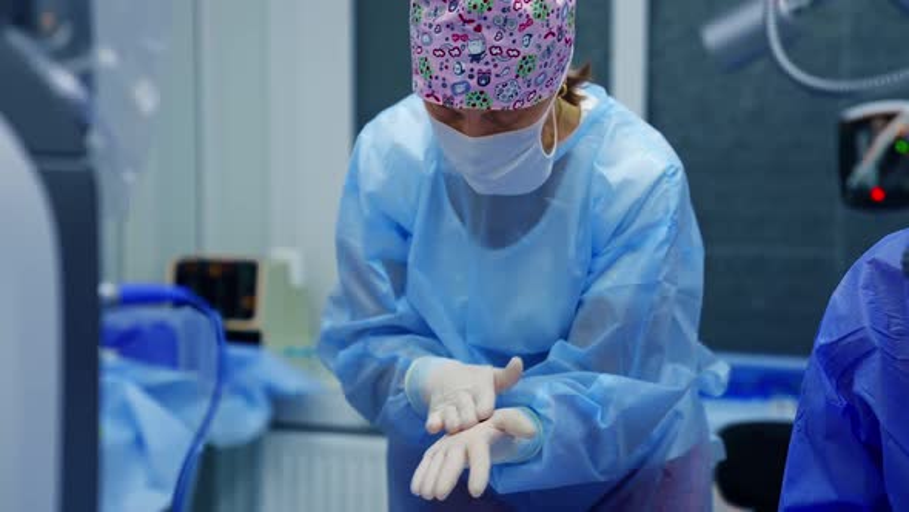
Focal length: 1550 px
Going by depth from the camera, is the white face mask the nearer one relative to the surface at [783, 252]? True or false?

True.

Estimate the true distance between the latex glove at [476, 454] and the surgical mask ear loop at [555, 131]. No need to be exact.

Around 0.5 meters.

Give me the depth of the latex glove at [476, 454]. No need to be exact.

Around 1.7 meters.

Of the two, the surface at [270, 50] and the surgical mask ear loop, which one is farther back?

The surface at [270, 50].

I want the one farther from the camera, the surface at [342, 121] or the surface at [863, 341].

The surface at [342, 121].

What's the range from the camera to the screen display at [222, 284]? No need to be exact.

Around 3.4 meters.

